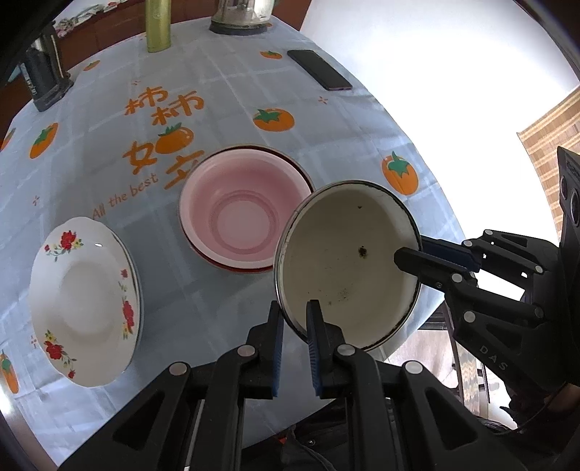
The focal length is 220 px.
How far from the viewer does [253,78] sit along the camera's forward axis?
0.310 metres

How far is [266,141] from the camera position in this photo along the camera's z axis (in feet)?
0.921

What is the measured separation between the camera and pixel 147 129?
23.9 centimetres

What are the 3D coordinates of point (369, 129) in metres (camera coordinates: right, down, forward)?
(0.140, -0.217, 0.345)

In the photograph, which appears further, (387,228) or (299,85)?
(299,85)

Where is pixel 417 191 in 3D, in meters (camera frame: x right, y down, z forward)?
(0.221, -0.103, 0.340)

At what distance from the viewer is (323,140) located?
307mm

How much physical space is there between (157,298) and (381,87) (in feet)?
2.355

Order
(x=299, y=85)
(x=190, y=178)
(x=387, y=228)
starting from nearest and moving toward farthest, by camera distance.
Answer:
(x=387, y=228) → (x=190, y=178) → (x=299, y=85)

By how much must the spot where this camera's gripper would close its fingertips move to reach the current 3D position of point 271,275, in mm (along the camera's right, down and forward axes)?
(-23, -6, 110)

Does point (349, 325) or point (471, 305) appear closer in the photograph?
point (471, 305)

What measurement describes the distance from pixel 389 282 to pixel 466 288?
0.064m

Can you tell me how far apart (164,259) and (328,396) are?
21.5 cm

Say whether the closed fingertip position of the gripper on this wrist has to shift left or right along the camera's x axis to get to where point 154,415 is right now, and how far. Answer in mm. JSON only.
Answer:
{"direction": "left", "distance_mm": 46}

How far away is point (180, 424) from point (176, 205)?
0.233 m

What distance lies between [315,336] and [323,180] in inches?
9.36

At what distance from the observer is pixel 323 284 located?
16.4cm

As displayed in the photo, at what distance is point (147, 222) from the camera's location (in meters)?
0.216

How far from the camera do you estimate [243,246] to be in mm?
226

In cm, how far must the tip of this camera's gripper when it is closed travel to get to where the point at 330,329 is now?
3.9

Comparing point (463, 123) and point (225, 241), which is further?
point (463, 123)

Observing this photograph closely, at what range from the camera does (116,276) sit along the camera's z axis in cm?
16.9

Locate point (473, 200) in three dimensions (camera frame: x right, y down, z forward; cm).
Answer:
(47.3, -12.7, 42.9)

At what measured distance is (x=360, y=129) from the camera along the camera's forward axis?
338 mm

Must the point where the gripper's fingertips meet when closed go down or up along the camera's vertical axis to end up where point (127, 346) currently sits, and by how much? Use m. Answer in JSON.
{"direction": "down", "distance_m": 0.054}

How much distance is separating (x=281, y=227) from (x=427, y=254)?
0.472 ft

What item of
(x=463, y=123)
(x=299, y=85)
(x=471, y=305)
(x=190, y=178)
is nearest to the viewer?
(x=471, y=305)
